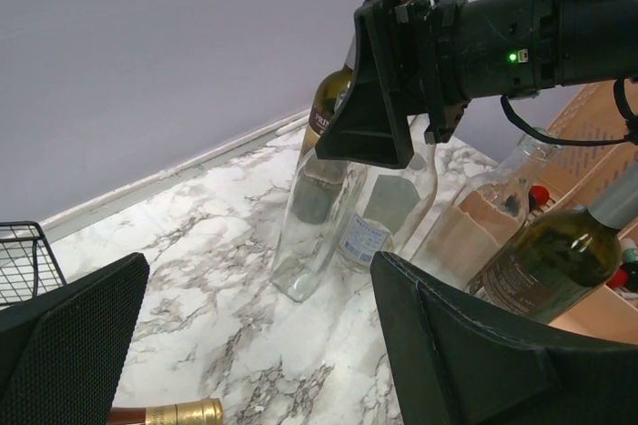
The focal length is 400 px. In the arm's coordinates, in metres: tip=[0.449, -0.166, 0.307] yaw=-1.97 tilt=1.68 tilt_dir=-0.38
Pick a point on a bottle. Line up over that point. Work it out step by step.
Bottle: pixel (556, 261)
Going straight down, the gripper lands: below the picture
Offset right in the picture ≈ 0.260 m
Offset up in the picture ≈ 0.109 m
Picture right, in the arm's axes = (cos(yaw), sin(yaw)) = (cos(-1.97), sin(-1.97)) = (-0.389, -0.921)
Picture up, in the arm's axes = (-sin(yaw), cos(yaw)) = (0.921, -0.389)
Move = offset right × picture right + offset up × picture up = 0.260 × (-0.389, -0.921) + 0.109 × (0.921, -0.389) = (-0.001, -0.282) m
Target = tip + move = (0.449, -0.166) + (-0.001, -0.282) = (0.448, -0.448) m
Distance to move = √((-0.001)² + (-0.282)²) = 0.282 m
Lined up to begin with (within 0.02 m)? 0.282 ≥ 0.02, so no
